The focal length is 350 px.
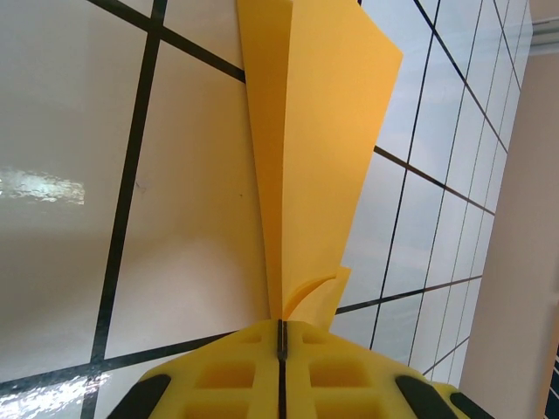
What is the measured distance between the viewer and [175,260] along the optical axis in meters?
0.116

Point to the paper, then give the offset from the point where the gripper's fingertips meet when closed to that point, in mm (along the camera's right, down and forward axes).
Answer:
(306,131), offset (10, -68, 52)

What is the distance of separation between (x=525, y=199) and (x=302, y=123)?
60.0cm

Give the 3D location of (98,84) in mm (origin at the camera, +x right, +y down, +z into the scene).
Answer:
(-47, -33, 89)

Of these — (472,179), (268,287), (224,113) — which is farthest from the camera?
(472,179)

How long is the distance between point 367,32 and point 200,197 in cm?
12.5

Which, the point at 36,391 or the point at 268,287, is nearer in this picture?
the point at 36,391

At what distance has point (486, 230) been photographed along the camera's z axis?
0.515 metres

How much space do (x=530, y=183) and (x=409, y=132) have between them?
0.474m

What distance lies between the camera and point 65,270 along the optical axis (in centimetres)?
9.1

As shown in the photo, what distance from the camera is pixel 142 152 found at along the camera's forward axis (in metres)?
0.101

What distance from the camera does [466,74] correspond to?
0.322m

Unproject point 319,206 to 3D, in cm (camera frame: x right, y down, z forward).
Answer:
(2.0, -0.2, 16.5)

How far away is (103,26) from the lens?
0.088 m

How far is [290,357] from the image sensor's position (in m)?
0.070

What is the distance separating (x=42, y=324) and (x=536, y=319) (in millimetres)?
693

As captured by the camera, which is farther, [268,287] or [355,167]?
[355,167]

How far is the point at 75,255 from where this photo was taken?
0.301ft
